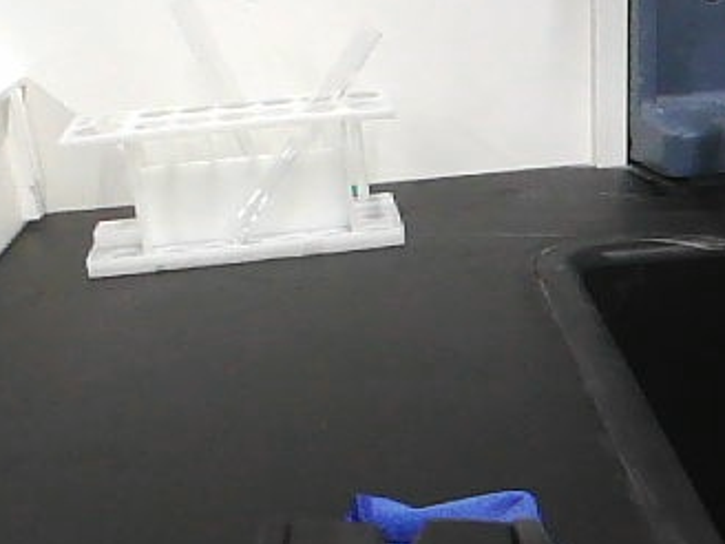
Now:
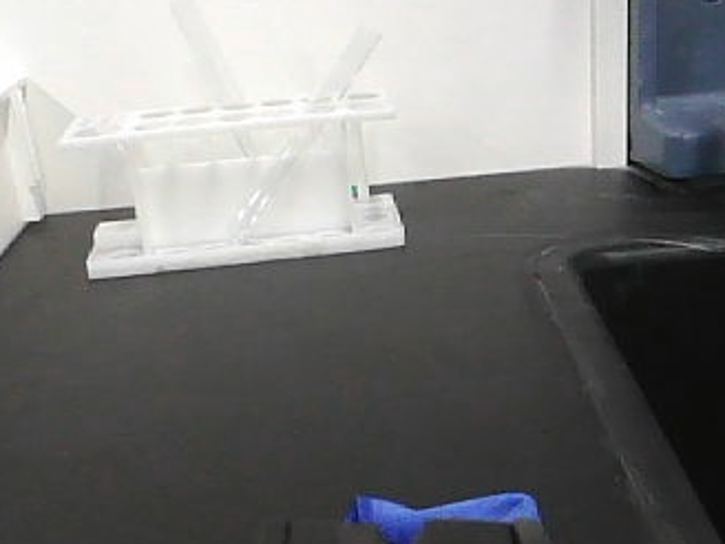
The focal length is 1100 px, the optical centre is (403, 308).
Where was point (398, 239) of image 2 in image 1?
[398, 238]
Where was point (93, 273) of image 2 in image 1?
[93, 271]
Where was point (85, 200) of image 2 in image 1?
[84, 198]
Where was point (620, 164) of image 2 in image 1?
[620, 163]
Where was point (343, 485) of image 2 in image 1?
[343, 484]
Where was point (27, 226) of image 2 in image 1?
[27, 225]
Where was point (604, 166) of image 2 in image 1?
[604, 166]
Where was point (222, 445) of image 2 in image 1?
[221, 443]
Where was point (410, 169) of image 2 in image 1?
[409, 168]
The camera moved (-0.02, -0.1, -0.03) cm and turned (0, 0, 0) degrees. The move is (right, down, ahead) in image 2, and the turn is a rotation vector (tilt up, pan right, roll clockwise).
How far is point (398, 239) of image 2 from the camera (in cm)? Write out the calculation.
Same point in image 1: (398, 238)
Lens distortion: small
Without the rotation = (398, 238) rotated by (0, 0, 0) degrees = (398, 238)
Disparity in y = 238 - 239 = -1 px, too small to triangulate
Depth by eye ~ 75.3 cm
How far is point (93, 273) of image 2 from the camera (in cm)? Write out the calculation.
Same point in image 1: (93, 271)
Lens distortion: small
Without the rotation = (93, 271) rotated by (0, 0, 0) degrees = (93, 271)
Disparity in y = 271 - 273 = -2 px, too small to triangulate
Depth by eye ~ 73.8 cm
